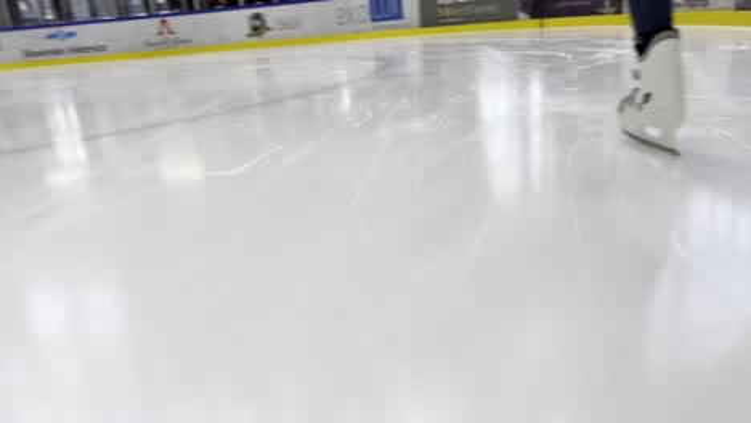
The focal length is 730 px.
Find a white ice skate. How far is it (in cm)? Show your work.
Pixel: (657, 95)
Edge pixels: (650, 145), (666, 31)
Span in pixels = sqrt((666 - 650)**2 + (145 - 31)**2) = 115 px
True span ~ 27.0 cm
Distance = focal length * true span / span in pixels = 730 * 27.0 / 115 = 171.4 cm
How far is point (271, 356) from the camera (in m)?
1.180
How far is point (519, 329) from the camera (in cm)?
119.3
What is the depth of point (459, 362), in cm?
114.9
